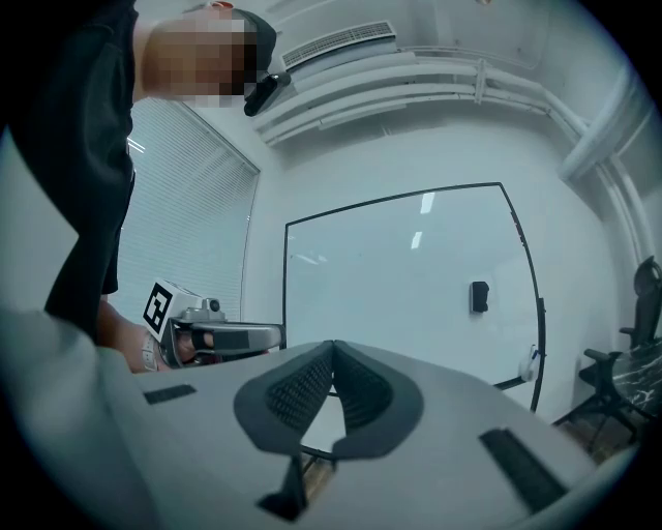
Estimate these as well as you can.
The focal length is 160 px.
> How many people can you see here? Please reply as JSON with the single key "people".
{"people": 1}
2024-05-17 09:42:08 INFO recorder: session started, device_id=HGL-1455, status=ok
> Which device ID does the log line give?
HGL-1455
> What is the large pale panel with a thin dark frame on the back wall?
It is a whiteboard.
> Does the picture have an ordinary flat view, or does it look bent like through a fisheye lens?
Bent, like a fisheye lens
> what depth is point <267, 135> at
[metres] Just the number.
1.193
